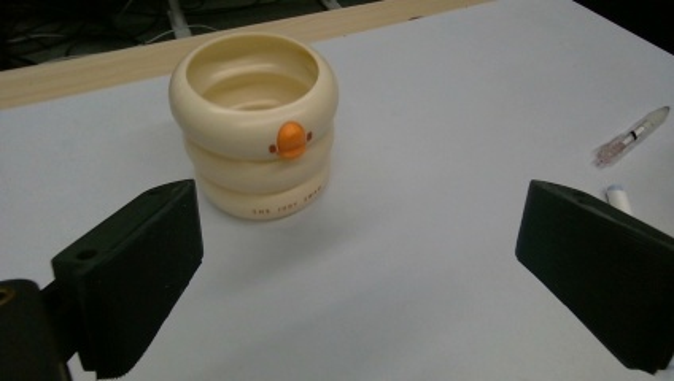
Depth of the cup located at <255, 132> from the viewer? about 18.6 cm
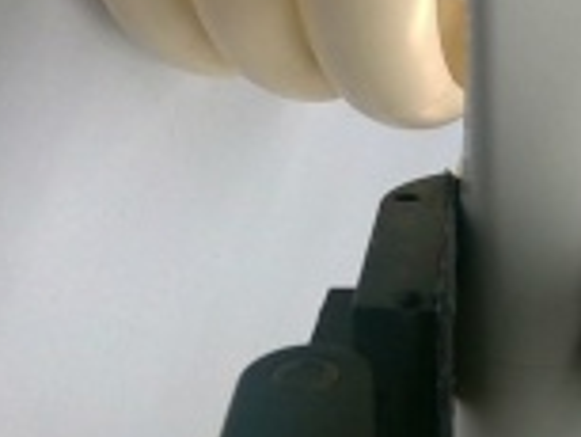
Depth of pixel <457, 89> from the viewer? about 20.0 cm
